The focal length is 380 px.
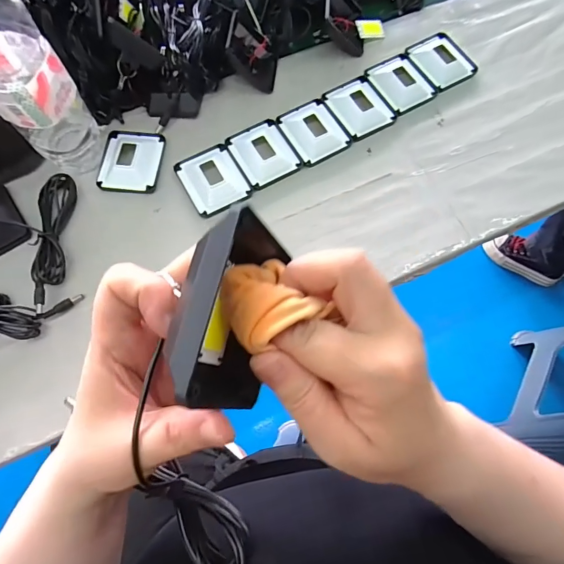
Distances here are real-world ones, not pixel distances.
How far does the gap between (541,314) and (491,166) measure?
1013mm

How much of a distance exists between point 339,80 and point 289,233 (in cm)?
22.5

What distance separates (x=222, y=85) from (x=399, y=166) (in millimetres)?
253

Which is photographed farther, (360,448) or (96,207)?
(96,207)

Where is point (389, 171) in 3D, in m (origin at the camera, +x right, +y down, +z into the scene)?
(0.129, -0.132, 0.455)

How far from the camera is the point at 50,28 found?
0.451m

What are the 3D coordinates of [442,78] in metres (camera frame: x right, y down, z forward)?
(0.206, -0.261, 0.489)

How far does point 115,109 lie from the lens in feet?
1.543

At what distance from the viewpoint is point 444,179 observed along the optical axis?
45.3cm

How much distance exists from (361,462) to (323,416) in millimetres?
25

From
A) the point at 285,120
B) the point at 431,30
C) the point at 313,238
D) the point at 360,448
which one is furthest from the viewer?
the point at 431,30

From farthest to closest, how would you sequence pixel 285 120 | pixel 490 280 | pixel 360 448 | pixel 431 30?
pixel 490 280 → pixel 431 30 → pixel 285 120 → pixel 360 448

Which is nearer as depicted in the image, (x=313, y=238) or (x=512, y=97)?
(x=313, y=238)

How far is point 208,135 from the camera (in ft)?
1.525

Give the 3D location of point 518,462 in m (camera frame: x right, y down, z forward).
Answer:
(0.133, 0.101, 0.213)

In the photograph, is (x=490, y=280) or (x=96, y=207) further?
(x=490, y=280)

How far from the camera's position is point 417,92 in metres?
0.479

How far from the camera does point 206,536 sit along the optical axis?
220mm

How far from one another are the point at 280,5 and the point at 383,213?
1.023 feet

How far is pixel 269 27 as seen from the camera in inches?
19.48

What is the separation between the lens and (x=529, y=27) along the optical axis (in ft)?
1.730

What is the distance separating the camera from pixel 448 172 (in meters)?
0.455

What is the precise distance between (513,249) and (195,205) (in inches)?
44.15
